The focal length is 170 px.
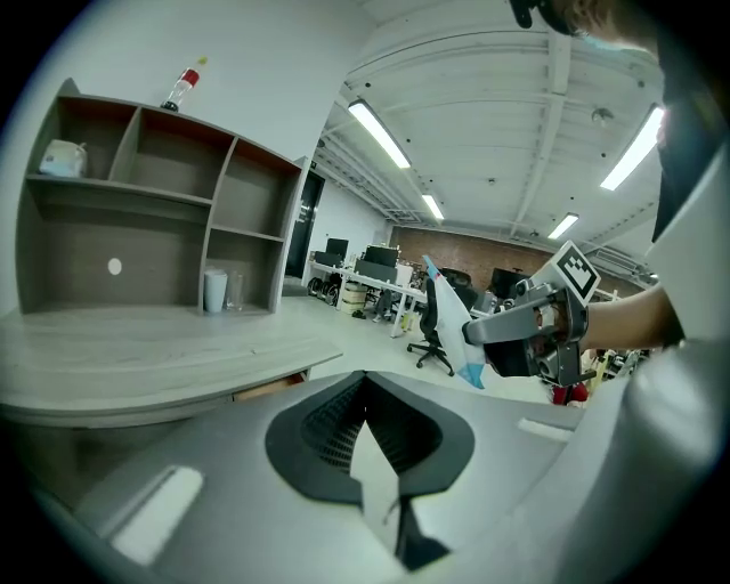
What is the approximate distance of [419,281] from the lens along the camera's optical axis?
8.432 feet

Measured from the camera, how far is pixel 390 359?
185.1 centimetres

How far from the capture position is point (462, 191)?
2.90 meters

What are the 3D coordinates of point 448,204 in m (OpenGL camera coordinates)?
(2.034, 1.998, -3.661)

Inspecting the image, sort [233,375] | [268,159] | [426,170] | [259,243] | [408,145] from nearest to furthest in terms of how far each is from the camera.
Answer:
[233,375] → [268,159] → [259,243] → [408,145] → [426,170]

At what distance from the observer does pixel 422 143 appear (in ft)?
6.57

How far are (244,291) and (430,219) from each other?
5.15 meters

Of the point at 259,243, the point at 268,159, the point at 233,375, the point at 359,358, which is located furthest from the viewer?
the point at 359,358

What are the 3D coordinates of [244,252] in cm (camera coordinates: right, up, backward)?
(-45.7, 13.5, -57.7)

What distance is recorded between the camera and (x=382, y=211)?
4.70 metres

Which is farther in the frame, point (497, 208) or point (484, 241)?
point (484, 241)

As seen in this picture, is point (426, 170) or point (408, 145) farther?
point (426, 170)

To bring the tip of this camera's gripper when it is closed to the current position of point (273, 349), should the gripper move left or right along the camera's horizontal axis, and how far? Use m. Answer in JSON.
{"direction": "left", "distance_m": 0.238}

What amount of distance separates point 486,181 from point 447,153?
3.018 ft

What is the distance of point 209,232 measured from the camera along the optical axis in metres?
0.38

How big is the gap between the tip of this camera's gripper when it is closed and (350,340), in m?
2.09

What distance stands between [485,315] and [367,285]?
7.099ft

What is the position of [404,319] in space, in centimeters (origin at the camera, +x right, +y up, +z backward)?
(70.6, -56.6, -294.5)

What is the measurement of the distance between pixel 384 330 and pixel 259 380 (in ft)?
8.41

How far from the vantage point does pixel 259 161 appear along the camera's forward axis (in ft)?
1.60

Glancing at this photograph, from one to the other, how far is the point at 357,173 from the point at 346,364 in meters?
3.69

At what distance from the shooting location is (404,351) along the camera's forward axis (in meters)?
2.10

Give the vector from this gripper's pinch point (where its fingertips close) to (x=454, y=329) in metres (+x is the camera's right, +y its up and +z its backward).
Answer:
(0.091, 0.008, -0.063)

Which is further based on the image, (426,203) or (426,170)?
(426,203)

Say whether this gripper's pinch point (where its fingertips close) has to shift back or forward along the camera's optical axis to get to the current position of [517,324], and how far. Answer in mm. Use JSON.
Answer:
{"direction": "forward", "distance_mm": 24}

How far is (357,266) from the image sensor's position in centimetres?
292.2

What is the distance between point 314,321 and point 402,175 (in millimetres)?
3161
